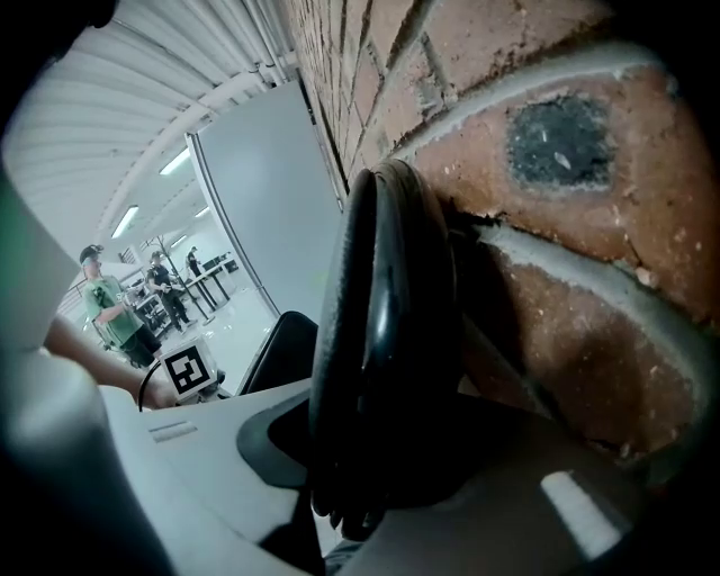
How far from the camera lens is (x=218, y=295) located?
3.145 metres

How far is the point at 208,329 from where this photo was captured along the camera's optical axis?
90.25 inches

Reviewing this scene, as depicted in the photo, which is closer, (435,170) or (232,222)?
(435,170)

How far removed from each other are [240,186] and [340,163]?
1.438ft

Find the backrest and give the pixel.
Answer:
(383, 327)

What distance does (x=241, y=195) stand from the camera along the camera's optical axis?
572 mm

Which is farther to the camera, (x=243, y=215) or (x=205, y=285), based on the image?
(x=205, y=285)

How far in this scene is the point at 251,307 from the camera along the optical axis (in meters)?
2.504

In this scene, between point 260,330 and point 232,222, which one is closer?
point 232,222

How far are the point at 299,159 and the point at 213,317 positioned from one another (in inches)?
136.53

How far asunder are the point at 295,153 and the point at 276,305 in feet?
2.365

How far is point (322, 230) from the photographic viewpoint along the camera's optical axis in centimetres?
70.4

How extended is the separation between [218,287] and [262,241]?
3725 mm

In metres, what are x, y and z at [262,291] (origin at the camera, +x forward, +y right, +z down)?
(0.797, -0.509, -0.011)

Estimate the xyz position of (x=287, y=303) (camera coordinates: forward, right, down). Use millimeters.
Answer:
(852, -394, 48)

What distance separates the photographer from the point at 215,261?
346.5cm

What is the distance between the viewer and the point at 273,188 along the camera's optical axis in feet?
1.928

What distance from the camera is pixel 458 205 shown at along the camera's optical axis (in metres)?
0.096
